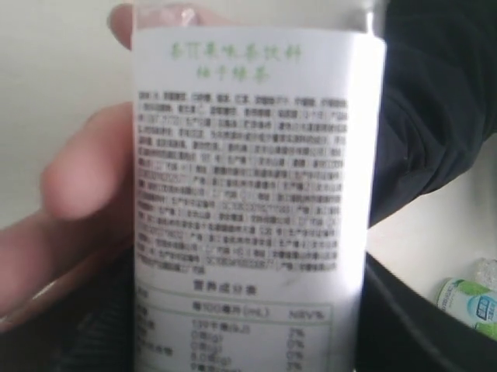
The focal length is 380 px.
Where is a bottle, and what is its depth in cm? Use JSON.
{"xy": [258, 104], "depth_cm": 7.7}
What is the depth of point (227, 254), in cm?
8.3
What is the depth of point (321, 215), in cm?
8.2
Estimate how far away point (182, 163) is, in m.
0.08
